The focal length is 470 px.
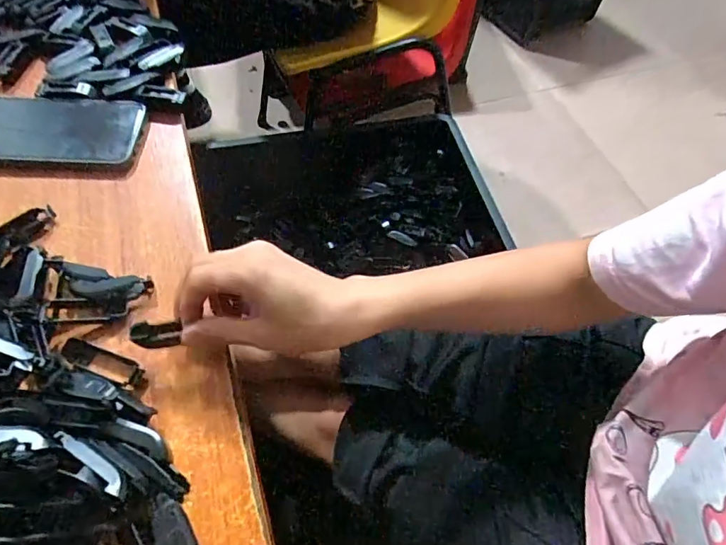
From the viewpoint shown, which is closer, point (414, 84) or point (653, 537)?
point (653, 537)

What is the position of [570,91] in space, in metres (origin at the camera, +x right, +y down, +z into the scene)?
(0.606, -0.532, 1.383)

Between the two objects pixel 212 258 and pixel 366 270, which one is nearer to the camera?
pixel 212 258

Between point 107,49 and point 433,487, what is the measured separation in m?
0.531

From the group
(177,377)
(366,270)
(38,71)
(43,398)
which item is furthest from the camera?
(366,270)

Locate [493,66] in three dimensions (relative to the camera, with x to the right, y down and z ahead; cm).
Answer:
(40.2, -64.1, 144.6)

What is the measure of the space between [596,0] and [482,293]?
1797 mm

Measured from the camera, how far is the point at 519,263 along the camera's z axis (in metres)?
0.357

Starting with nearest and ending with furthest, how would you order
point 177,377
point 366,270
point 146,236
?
point 177,377, point 146,236, point 366,270

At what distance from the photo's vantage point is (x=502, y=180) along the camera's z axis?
1.206 metres

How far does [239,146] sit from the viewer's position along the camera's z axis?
83.2 centimetres

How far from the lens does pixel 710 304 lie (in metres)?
0.286

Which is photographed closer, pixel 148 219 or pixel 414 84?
pixel 148 219

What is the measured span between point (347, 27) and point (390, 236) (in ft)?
1.218

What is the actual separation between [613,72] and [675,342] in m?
1.328

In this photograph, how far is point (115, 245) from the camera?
0.365 m

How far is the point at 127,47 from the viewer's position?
457mm

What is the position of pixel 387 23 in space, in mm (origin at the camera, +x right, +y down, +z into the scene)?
(42, -434, 797)

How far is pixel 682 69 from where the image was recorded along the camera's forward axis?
1.466m

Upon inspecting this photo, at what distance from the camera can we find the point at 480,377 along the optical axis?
17.30 inches

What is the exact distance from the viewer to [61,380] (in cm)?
28.3

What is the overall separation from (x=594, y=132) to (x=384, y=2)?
82.2 centimetres

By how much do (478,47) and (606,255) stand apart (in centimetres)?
128.3
